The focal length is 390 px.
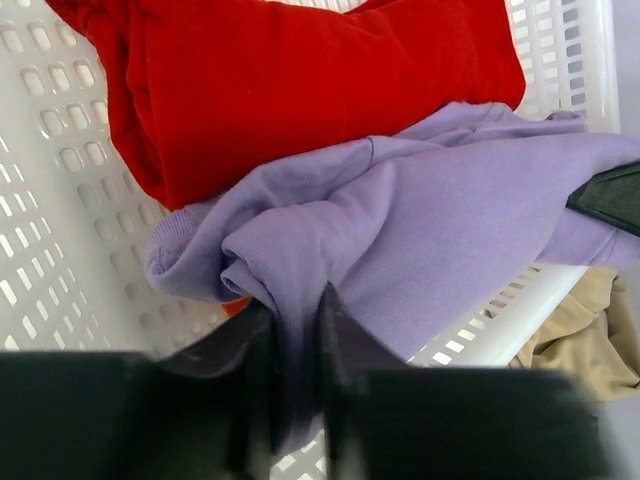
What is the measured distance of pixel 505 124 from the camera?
212 mm

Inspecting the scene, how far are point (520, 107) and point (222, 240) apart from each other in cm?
25.6

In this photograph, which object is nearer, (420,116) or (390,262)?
(390,262)

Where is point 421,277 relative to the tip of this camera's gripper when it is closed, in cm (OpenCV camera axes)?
(4.8, -0.4, 0.9)

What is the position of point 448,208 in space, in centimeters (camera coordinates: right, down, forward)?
(5.5, -1.5, 16.7)

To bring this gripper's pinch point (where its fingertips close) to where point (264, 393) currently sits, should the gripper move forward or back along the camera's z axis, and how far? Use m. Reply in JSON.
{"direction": "back", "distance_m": 0.061}

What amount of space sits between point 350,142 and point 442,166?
42 mm

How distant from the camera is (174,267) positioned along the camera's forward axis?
12.7 cm

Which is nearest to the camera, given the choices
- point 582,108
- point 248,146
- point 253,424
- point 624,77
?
point 253,424

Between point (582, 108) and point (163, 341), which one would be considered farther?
point (582, 108)

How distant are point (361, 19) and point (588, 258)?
0.579ft

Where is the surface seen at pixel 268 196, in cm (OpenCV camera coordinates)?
(-1.8, -1.7, 14.1)

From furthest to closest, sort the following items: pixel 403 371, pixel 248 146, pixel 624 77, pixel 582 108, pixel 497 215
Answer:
1. pixel 624 77
2. pixel 582 108
3. pixel 497 215
4. pixel 248 146
5. pixel 403 371

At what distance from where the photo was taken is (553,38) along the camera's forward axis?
254 millimetres

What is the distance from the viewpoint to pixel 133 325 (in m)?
0.186

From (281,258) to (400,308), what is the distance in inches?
2.40

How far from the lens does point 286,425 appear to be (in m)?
0.111

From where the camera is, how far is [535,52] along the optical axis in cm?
26.3

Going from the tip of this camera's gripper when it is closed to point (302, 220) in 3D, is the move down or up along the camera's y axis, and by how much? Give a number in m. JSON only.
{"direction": "up", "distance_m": 0.025}

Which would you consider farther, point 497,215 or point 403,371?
point 497,215

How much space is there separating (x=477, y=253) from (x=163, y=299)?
15.1 centimetres

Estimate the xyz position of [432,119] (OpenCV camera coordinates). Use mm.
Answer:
(61, -66, 208)

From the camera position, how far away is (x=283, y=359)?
0.367 feet

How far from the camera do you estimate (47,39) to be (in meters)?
0.159

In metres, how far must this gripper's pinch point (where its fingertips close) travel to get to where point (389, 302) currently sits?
0.034

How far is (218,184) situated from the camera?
0.148 m

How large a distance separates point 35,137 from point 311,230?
124 millimetres
